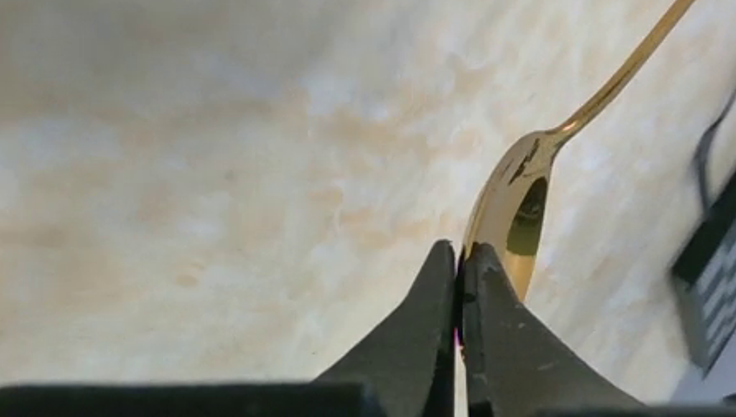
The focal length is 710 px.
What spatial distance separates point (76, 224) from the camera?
16.3 centimetres

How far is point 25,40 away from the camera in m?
0.138

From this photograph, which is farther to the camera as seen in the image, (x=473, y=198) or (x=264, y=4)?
(x=473, y=198)

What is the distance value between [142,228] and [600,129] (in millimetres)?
221

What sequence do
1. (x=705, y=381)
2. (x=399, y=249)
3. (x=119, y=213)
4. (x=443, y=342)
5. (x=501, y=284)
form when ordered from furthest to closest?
(x=705, y=381) → (x=399, y=249) → (x=119, y=213) → (x=501, y=284) → (x=443, y=342)

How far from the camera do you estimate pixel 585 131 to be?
0.312 m

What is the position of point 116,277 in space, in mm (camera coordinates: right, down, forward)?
(-58, 16, 177)

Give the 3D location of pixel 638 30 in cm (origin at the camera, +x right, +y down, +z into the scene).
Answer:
(12.1, -8.0, 30.2)

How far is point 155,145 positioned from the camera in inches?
6.56

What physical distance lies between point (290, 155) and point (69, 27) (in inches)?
2.70

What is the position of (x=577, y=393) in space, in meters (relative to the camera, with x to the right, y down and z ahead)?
(0.010, 0.009, 0.033)

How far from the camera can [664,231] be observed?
1.522 ft

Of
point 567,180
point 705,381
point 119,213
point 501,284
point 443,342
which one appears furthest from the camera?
point 705,381

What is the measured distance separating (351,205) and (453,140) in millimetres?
46

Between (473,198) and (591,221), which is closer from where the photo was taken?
(473,198)

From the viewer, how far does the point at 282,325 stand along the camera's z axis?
8.95 inches

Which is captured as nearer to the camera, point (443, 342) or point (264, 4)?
point (443, 342)

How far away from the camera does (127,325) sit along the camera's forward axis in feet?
0.611

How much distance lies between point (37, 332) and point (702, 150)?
1.308ft

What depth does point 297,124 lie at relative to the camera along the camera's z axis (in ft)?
0.631

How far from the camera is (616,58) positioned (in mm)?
301

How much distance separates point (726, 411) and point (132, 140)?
14.9 cm

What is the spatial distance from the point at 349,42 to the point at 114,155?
2.62 inches
